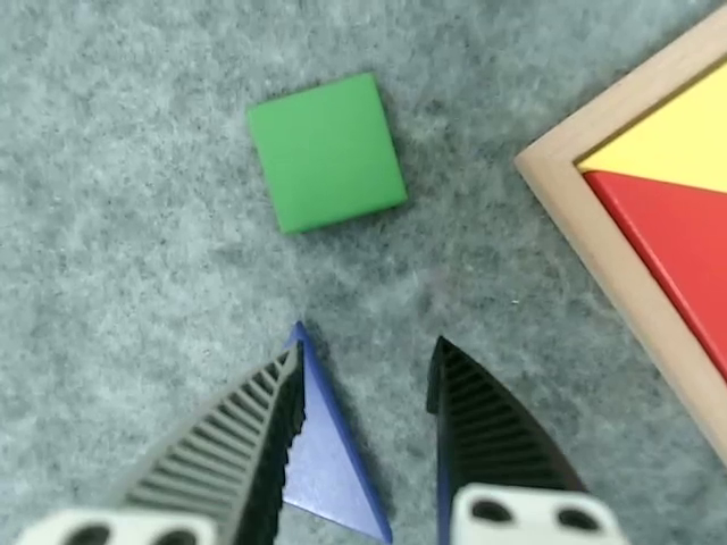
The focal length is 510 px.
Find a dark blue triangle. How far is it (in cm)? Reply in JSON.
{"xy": [324, 454], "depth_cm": 15.2}
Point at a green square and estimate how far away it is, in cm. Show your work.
Location: (328, 152)
Edges: (307, 90), (346, 219)
Span in the image = sqrt((346 - 307)**2 + (219 - 90)**2) = 135 px
Physical span ~ 3.5 cm
Depth = focal length * physical span / span in the image = 510 * 3.5 / 135 = 13.2 cm
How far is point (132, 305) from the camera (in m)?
0.164
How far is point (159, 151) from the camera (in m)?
0.163
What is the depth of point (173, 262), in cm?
16.3
